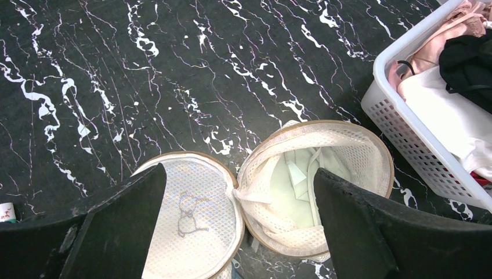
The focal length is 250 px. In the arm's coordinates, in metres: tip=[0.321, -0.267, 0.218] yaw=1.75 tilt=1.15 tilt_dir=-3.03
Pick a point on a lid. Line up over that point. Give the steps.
Lid: at (192, 221)
Where the gripper would land: (218, 195)
Offset right in the image ≈ -0.033 m
Offset up in the image ≈ -0.034 m
Image right, in the arm's axes = (cos(yaw), sin(yaw)) = (cos(1.75), sin(1.75)) = (-0.178, 0.984)
Image up, in the arm's axes = (-sin(yaw), cos(yaw)) = (-0.984, -0.178)
Move = offset right × image right + offset up × image up = -0.033 × (-0.178, 0.984) + (-0.034) × (-0.984, -0.178) = (0.039, -0.026) m
Goal = tip + move = (0.321, -0.267) + (0.039, -0.026) = (0.360, -0.293) m
Length of the move = √(0.039² + (-0.026)²) = 0.047 m
Lined up already (within 0.02 m)? 0.047 ≥ 0.02, so no
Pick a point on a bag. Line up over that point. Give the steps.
Bag: at (238, 229)
Where the gripper would land: (218, 195)
Offset right in the image ≈ 0.026 m
Offset up in the image ≈ -0.043 m
Image right, in the arm's axes = (cos(yaw), sin(yaw)) = (cos(1.75), sin(1.75)) = (-0.178, 0.984)
Image up, in the arm's axes = (-sin(yaw), cos(yaw)) = (-0.984, -0.178)
Move = offset right × image right + offset up × image up = 0.026 × (-0.178, 0.984) + (-0.043) × (-0.984, -0.178) = (0.038, 0.033) m
Goal = tip + move = (0.321, -0.267) + (0.038, 0.033) = (0.359, -0.234) m
Length of the move = √(0.038² + 0.033²) = 0.050 m
Lined up already (within 0.02 m)? 0.050 ≥ 0.02, so no
